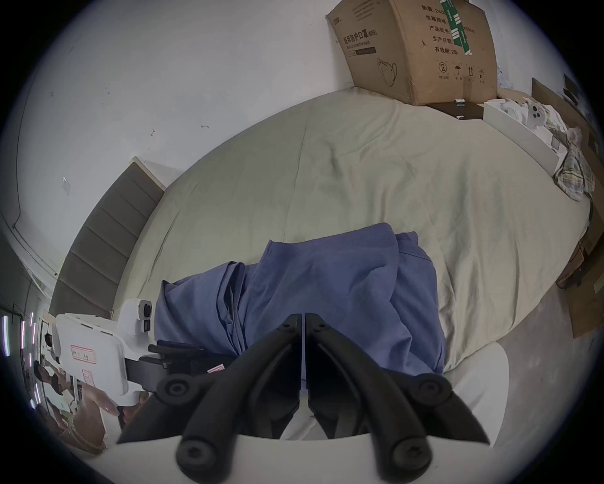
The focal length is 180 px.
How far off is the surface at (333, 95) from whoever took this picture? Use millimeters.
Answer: 711 millimeters from the camera.
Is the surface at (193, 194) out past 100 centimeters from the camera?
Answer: no
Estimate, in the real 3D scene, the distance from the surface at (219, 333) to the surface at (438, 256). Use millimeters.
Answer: I get 301 millimeters.
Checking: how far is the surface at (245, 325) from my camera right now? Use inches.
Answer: The surface at (245, 325) sits about 8.3 inches away.
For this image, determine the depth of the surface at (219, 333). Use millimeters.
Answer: 212 millimeters.
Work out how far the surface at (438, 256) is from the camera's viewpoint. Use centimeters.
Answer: Depth: 17.1 centimeters.
